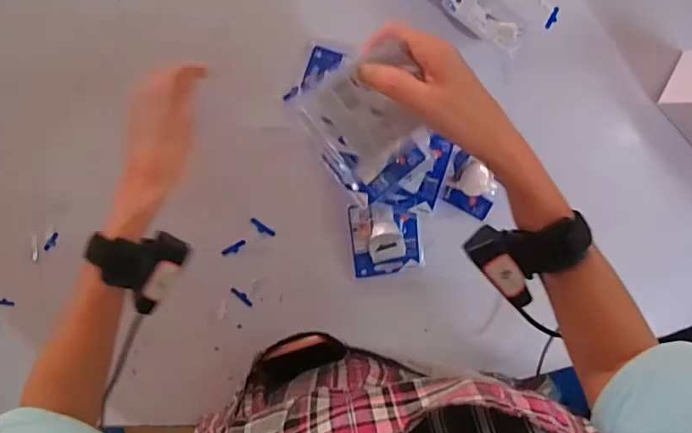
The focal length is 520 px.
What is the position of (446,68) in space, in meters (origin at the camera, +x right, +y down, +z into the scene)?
(0.071, -0.104, 0.355)

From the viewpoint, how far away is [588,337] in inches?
15.11

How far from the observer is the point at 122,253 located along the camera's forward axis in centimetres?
36.9

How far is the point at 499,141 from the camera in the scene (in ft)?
1.193

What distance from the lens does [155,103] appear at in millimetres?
409

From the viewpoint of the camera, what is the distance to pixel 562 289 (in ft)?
1.251

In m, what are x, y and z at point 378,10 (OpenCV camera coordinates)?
(0.033, -0.211, 0.509)

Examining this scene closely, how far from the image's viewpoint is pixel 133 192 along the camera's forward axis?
39.2 centimetres

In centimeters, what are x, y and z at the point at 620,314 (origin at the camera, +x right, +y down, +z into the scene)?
(21.8, 8.4, 37.4)

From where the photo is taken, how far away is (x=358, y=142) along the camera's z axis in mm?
415

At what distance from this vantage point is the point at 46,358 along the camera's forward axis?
1.106 ft

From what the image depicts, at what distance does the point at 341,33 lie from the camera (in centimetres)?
51.9
